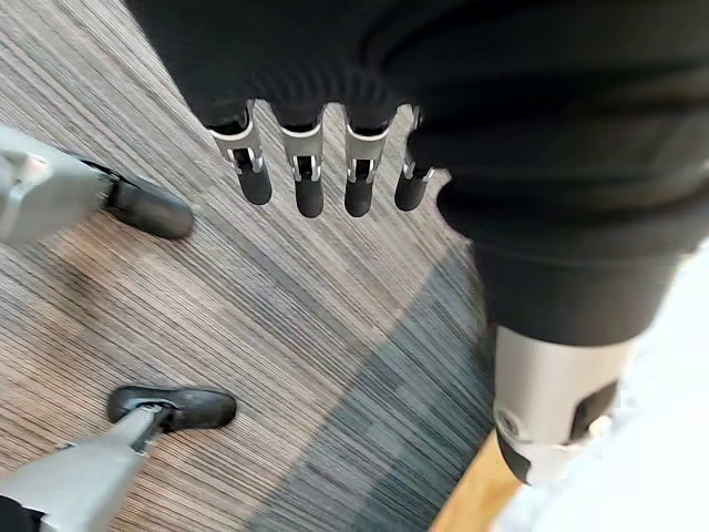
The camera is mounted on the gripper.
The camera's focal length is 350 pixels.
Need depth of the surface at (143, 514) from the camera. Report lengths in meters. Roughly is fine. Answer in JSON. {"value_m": 0.56}
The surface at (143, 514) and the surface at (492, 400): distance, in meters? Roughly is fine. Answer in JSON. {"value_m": 0.73}
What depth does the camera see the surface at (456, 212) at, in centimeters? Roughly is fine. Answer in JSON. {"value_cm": 7}
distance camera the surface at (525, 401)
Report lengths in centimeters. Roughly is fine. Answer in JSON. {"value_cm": 8}
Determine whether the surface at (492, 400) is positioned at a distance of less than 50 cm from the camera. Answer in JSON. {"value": false}
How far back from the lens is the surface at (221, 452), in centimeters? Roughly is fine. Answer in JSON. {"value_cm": 59}
